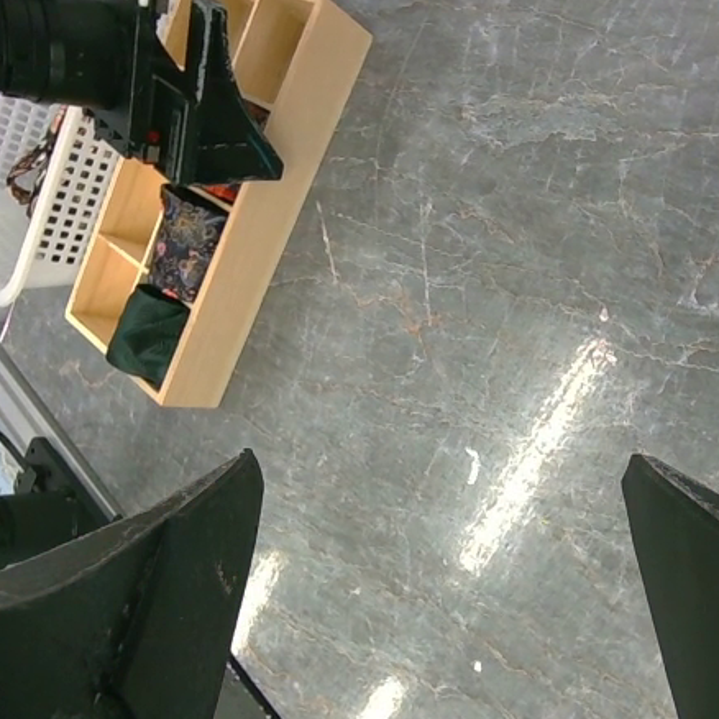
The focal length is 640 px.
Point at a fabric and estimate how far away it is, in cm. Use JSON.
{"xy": [153, 319], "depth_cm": 46.8}
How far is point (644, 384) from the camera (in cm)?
35.3
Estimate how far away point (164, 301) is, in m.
0.468
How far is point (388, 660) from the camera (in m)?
0.428
